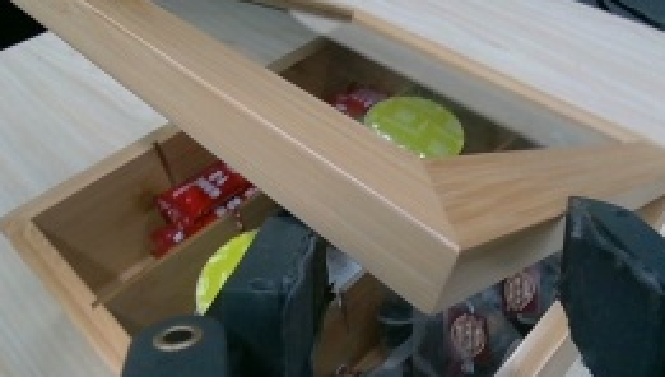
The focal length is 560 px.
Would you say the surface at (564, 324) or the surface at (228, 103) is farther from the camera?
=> The surface at (564, 324)
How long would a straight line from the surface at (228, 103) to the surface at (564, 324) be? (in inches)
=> About 6.5 inches
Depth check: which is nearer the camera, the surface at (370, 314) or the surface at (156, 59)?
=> The surface at (156, 59)
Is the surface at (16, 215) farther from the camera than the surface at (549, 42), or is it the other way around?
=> The surface at (549, 42)
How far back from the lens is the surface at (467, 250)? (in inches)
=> About 2.9 inches
